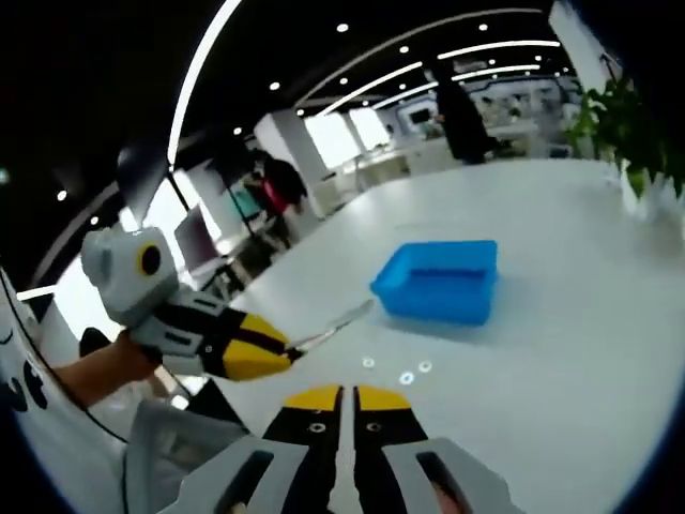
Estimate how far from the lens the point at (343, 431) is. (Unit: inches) 8.5 inches
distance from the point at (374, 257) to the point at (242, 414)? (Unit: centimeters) 43.4 centimeters
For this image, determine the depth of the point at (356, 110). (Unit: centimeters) 446.2 centimeters
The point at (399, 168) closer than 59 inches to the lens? No
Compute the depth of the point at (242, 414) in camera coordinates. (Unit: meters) 0.301 meters
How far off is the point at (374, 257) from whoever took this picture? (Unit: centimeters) 53.2 centimeters
